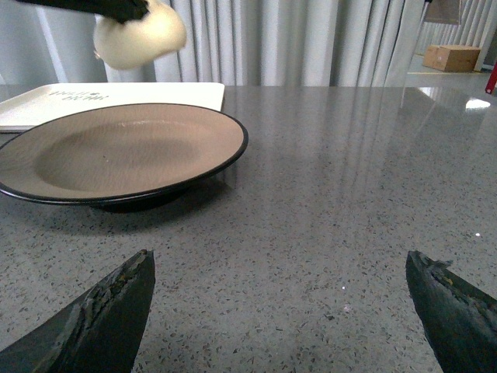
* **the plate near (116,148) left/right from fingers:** 157 mm to the left
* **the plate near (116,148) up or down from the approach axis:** down
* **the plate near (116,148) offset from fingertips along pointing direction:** 247 mm
